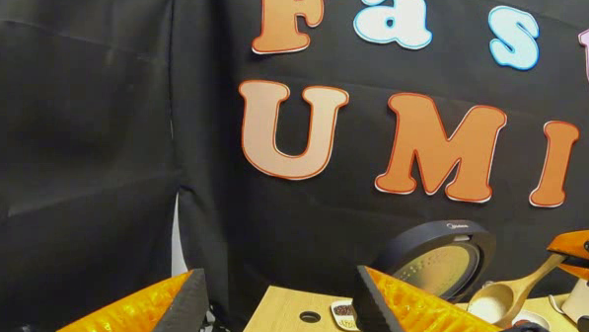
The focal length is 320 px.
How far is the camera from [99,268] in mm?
643

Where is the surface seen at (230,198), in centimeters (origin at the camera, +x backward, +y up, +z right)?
(-106.8, -12.8, -22.0)

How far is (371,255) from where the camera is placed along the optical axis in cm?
92.8

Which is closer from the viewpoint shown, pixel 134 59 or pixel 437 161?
pixel 134 59

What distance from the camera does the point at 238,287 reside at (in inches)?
45.72

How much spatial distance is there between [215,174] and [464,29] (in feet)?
3.19

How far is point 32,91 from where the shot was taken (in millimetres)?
433

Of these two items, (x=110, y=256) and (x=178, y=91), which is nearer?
(x=110, y=256)

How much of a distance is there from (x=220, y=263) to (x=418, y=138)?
0.86 metres

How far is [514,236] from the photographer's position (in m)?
0.83

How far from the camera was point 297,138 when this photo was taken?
0.92 meters

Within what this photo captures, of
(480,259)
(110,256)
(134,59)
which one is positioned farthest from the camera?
(134,59)

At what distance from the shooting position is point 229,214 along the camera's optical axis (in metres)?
1.09

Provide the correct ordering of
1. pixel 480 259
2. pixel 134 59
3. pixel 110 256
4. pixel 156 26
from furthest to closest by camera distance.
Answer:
pixel 156 26
pixel 134 59
pixel 110 256
pixel 480 259

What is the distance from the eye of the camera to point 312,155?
0.92 meters

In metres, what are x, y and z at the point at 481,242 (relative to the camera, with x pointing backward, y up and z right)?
(-0.420, -0.140, 0.294)

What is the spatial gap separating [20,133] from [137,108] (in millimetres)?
402

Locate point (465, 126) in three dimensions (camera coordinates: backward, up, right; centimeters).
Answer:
(-81.8, 11.9, 49.9)

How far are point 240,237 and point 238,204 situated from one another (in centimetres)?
15.0

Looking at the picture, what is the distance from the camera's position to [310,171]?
0.93 meters

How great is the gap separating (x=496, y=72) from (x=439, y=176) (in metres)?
0.41

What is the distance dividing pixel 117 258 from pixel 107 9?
74.6 cm

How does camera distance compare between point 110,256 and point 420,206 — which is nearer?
point 110,256
